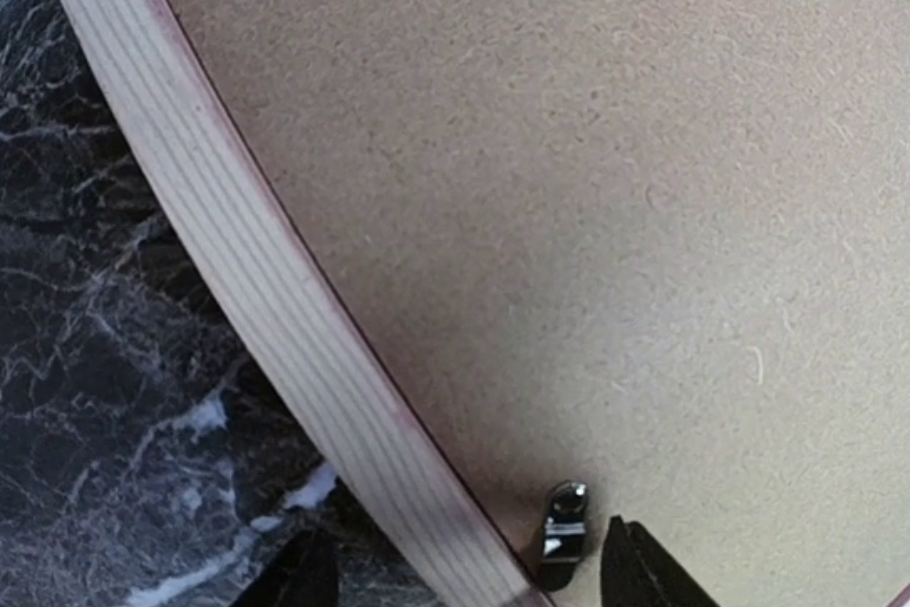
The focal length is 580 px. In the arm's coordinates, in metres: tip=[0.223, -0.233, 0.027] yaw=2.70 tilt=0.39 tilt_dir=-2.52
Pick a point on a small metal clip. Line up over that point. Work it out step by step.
Small metal clip: at (562, 534)
Where the gripper would land: (466, 544)
Offset right in the picture ≈ 0.020 m
Offset up in the picture ≈ -0.003 m
Picture right, in the arm's axes = (cos(yaw), sin(yaw)) = (cos(2.70), sin(2.70)) = (-0.904, 0.427)
Picture up, in the arm's axes = (-sin(yaw), cos(yaw)) = (-0.427, -0.904)
Move = offset right × picture right + offset up × picture up = 0.020 × (-0.904, 0.427) + (-0.003) × (-0.427, -0.904) = (-0.017, 0.011) m
Target = tip + move = (0.223, -0.233) + (-0.017, 0.011) = (0.206, -0.222) m
Distance to move = √((-0.017)² + 0.011²) = 0.02025 m
Already lined up (within 0.02 m)? 0.02025 ≥ 0.02, so no
